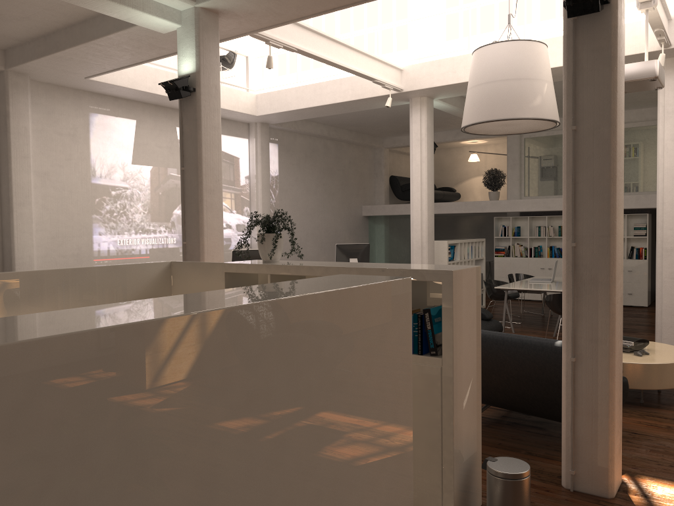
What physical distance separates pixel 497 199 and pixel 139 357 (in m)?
17.9

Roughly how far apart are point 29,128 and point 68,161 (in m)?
1.09

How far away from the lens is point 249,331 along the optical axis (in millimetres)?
2445

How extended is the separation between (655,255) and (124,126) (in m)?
14.6

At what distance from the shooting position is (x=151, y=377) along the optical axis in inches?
80.5

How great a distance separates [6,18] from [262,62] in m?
7.74

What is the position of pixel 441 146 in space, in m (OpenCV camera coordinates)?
(4.07, -4.12, 22.63)

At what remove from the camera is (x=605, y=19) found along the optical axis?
4601 mm

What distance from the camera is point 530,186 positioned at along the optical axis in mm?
17711

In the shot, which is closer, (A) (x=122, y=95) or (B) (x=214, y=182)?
(B) (x=214, y=182)

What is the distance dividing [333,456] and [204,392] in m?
1.00

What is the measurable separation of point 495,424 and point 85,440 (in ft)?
18.1

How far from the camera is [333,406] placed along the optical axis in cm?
296

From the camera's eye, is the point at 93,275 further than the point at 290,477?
Yes

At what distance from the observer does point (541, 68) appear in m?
7.94

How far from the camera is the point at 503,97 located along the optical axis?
7.87 m

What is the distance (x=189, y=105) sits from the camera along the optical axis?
7381mm

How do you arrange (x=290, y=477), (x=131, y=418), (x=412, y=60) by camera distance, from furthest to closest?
(x=412, y=60) → (x=290, y=477) → (x=131, y=418)

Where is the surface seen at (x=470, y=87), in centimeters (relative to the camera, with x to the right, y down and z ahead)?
(190, -237, 834)

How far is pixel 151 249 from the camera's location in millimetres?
12875

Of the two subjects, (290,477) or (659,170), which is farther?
(659,170)

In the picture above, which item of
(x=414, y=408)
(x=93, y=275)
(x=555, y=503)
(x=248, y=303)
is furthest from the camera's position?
(x=93, y=275)

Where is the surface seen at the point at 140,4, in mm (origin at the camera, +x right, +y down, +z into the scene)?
(-2321, -2935, 6894)
